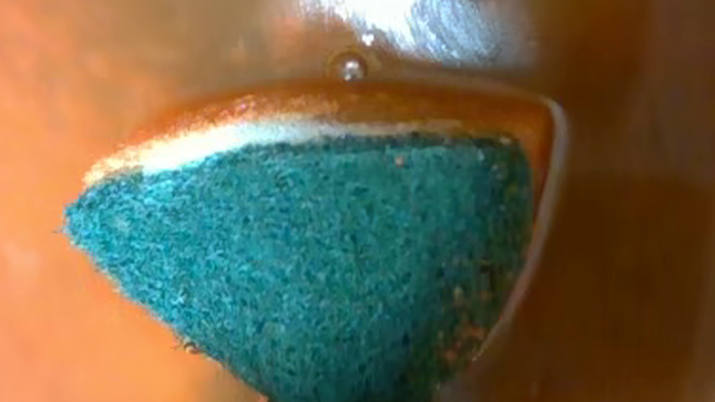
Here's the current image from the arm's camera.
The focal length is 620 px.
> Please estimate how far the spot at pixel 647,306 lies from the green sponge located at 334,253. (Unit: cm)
4.5 cm.
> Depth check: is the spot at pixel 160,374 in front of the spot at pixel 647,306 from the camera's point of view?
No.
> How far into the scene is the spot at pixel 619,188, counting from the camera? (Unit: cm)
7.9 cm.
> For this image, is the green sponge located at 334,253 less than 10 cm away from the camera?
Yes.
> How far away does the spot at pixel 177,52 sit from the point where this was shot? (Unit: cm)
8.5 cm.
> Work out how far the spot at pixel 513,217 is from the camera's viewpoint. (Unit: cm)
7.2 cm.
